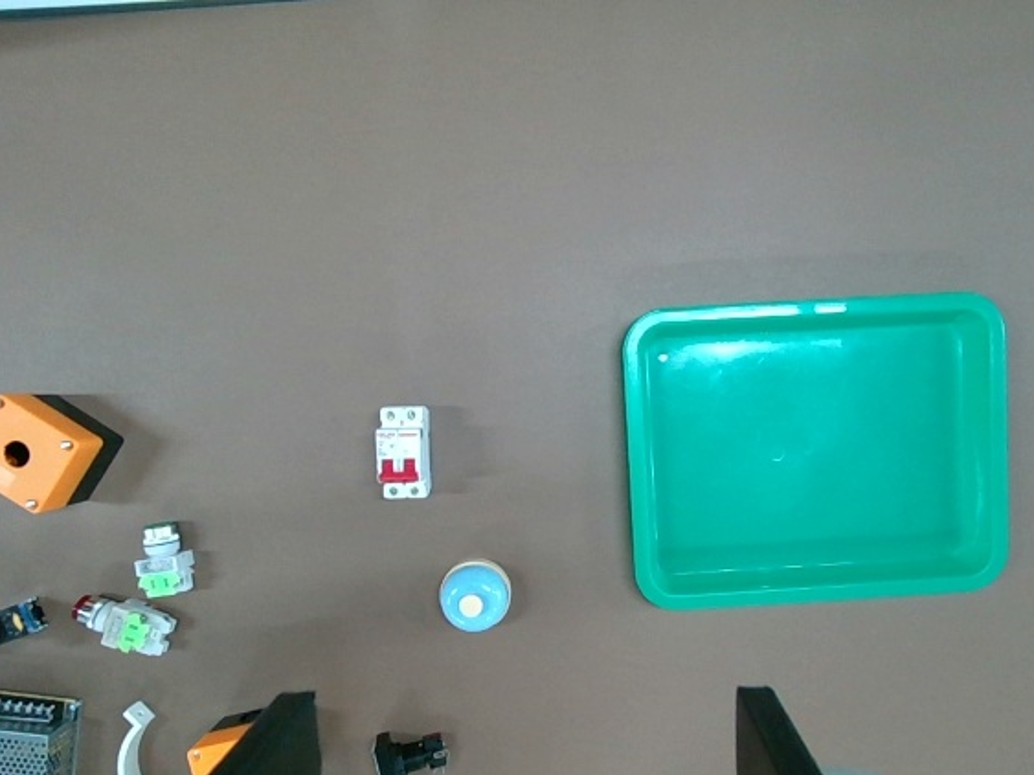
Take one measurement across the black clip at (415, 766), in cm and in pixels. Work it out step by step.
Real span ≈ 6.2 cm
Endpoints: (375, 766), (445, 766)
Span in pixels = 445 - 375 = 70 px
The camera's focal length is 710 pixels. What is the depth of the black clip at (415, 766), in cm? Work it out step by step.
Distance from the camera = focal length · real span / span in pixels = 710 · 6.2 / 70 = 62.9 cm
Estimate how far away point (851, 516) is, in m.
0.652
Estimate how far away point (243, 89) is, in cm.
61.7
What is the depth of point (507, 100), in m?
0.619
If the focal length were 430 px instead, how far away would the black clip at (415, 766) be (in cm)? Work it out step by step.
Distance from the camera = focal length · real span / span in pixels = 430 · 6.2 / 70 = 38.1 cm
